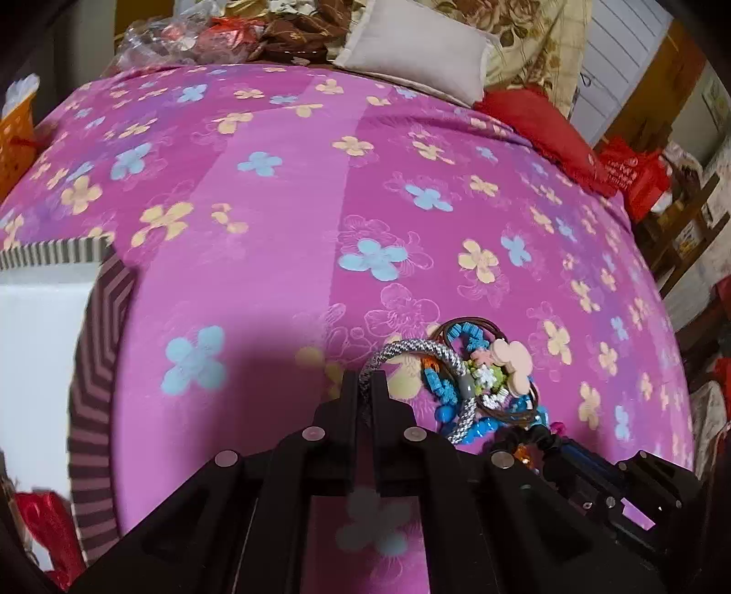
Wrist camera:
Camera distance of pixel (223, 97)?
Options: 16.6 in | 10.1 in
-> 10.1 in
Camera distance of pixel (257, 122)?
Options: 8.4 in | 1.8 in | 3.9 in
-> 8.4 in
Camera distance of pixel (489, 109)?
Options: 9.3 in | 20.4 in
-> 20.4 in
